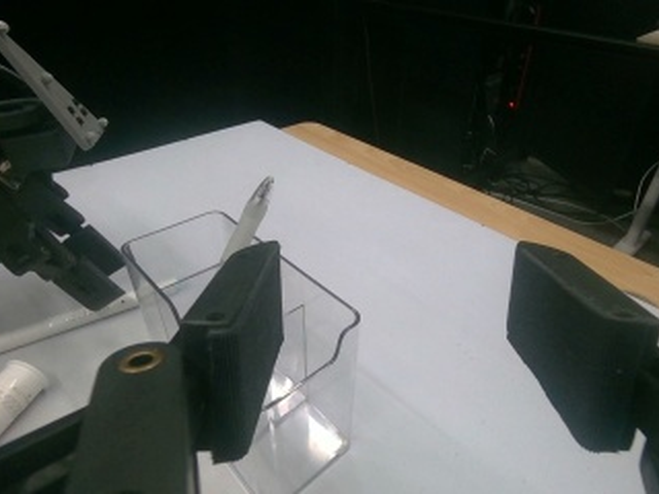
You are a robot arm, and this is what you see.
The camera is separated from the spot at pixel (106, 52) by 91.3 cm.
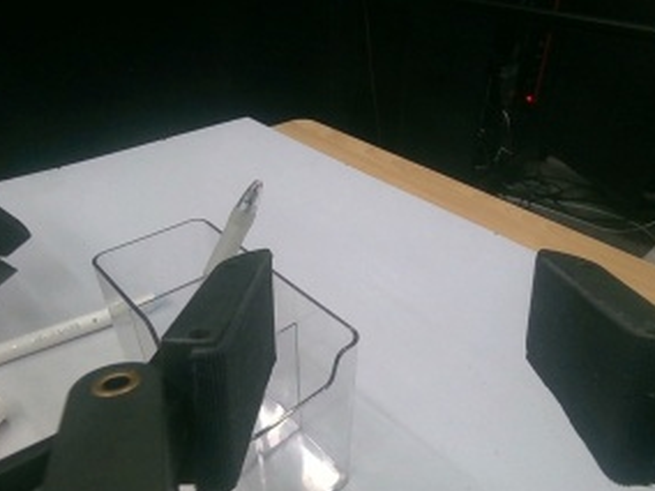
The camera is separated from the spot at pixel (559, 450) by 27.2 cm.
